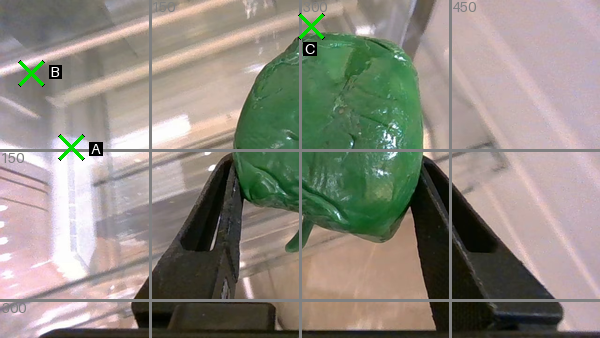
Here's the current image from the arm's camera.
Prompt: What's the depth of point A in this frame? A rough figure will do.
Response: Roughly 40 centimeters from the viewpoint.

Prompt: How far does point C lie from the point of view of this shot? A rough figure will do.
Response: The camera is 39 centimeters from point C.

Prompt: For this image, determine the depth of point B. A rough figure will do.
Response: Estimated at 31 centimeters.

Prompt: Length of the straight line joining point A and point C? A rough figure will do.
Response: I'd say 35 centimeters.

